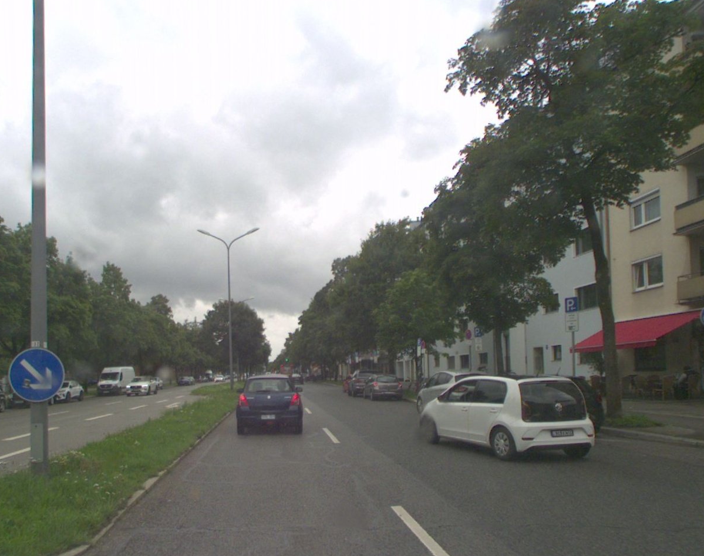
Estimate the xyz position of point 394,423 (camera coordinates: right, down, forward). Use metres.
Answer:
(1.18, 4.36, 17.25)

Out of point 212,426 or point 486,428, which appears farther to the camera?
point 212,426

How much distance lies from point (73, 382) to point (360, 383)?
30307mm

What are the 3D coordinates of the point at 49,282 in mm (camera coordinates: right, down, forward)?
(-20113, 119, 35203)

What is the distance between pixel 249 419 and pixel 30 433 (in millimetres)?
6538

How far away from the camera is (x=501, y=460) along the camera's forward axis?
9996 mm

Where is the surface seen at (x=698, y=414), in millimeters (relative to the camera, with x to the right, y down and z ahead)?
(9154, 3784, 16844)

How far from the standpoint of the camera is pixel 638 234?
28.0 metres

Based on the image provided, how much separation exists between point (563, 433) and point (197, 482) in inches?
232

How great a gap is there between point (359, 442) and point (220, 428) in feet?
16.3

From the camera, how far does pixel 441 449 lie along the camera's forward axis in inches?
445

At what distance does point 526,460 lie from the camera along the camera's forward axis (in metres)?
9.64

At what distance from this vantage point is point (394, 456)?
1015 centimetres

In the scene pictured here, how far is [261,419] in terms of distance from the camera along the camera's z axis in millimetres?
13153

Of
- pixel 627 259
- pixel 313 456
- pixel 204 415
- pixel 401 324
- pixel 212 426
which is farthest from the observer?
pixel 401 324

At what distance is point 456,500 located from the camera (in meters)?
6.73

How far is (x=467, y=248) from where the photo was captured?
2181cm

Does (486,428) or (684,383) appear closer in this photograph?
(486,428)

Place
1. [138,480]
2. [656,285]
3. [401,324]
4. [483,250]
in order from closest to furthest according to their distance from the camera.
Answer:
[138,480]
[483,250]
[656,285]
[401,324]

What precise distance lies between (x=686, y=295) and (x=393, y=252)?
19358 mm

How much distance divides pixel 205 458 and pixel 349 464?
2.59 meters

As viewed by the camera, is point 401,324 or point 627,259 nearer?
point 627,259

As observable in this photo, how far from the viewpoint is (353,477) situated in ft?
26.4
